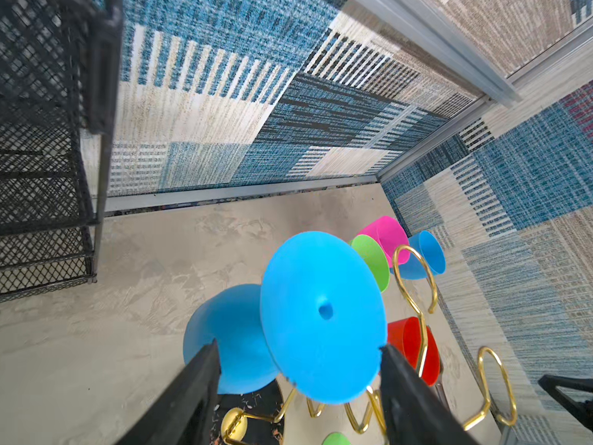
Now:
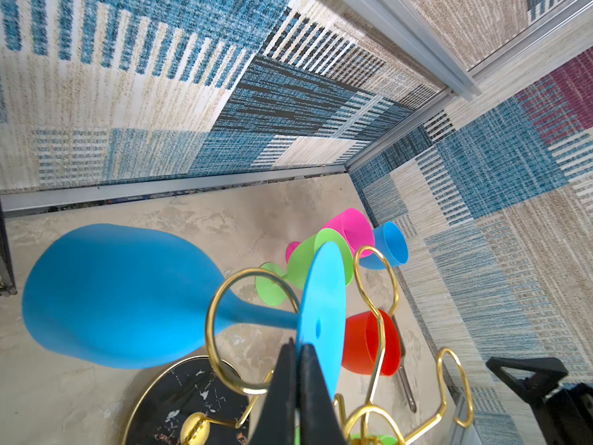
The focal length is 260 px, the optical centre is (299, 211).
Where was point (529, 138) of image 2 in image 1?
[579, 144]
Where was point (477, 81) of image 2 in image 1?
[517, 88]
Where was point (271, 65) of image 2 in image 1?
[310, 81]
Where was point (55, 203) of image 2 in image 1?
[120, 208]
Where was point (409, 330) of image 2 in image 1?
[447, 347]
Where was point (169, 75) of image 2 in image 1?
[222, 94]
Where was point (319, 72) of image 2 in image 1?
[354, 85]
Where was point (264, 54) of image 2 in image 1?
[305, 72]
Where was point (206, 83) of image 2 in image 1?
[253, 100]
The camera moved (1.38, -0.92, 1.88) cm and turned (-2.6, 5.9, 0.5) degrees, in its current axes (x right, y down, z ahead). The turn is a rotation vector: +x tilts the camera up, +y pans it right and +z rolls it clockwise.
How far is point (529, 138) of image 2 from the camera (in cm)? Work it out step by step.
Same point in image 1: (579, 144)
Lens distortion: small
With the camera's turn undone = (579, 144) rotated by (2.6, -5.9, -0.5) degrees = (529, 136)
Disparity in y = 136 − 138 = -2 px, too small to triangulate
Estimated depth ≈ 58.6 cm
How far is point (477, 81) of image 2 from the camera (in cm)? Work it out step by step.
Same point in image 1: (517, 88)
Lens distortion: small, but non-square pixels can throw off triangulation
Estimated depth ≈ 61.8 cm
